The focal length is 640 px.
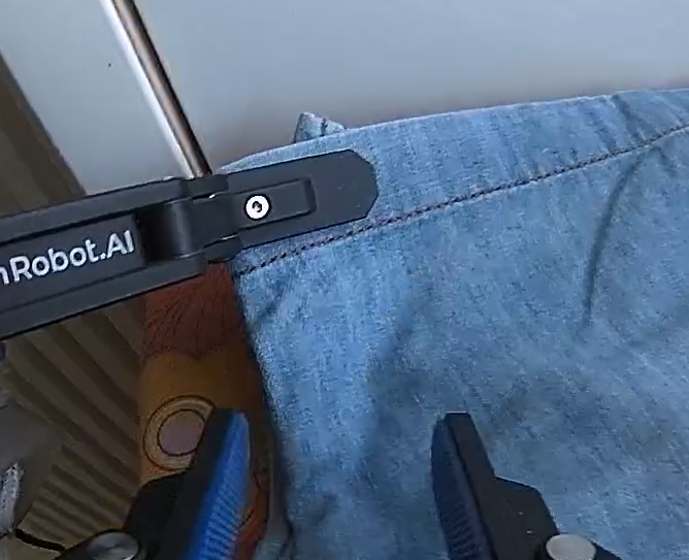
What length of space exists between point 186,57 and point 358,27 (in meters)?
0.045

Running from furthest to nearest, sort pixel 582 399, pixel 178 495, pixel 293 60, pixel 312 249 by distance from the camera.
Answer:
pixel 293 60 > pixel 312 249 > pixel 582 399 > pixel 178 495

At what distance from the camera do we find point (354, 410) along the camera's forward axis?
0.124 meters

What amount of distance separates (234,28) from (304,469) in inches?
4.21

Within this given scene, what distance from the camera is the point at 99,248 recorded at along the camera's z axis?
103 millimetres

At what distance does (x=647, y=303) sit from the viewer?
0.124 metres

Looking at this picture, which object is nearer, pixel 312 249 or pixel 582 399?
pixel 582 399

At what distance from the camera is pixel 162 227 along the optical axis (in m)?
0.116

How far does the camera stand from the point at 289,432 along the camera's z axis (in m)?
0.120

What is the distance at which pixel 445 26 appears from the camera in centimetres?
15.9

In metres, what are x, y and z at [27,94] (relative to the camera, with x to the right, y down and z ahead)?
(-0.085, -0.050, 0.150)

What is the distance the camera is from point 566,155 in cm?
14.7

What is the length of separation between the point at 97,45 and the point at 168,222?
0.211 ft

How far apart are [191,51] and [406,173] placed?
6.4cm

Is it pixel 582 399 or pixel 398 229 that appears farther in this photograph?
pixel 398 229

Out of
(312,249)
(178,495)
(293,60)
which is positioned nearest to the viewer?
(178,495)

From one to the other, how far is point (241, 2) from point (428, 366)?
0.097 m

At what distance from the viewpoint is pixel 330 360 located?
0.418ft

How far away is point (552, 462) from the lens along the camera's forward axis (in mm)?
111

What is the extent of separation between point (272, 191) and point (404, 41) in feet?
0.210

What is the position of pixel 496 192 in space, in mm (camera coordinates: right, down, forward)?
(35, -20, 144)

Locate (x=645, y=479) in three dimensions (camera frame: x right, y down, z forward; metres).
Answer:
(0.055, 0.037, 0.103)

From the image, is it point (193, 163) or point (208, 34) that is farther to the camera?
point (193, 163)
